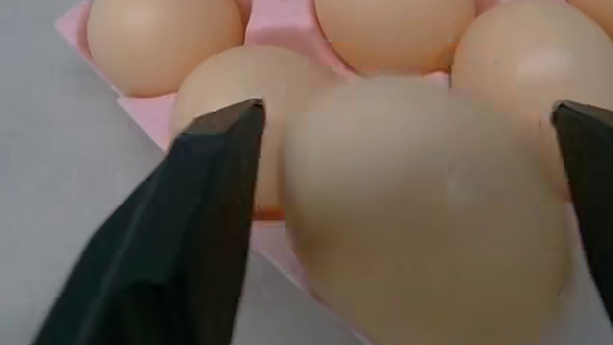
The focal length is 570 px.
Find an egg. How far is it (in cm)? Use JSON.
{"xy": [428, 232], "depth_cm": 8.9}
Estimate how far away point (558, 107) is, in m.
0.105
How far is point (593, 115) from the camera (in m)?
0.094
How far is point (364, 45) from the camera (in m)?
0.130
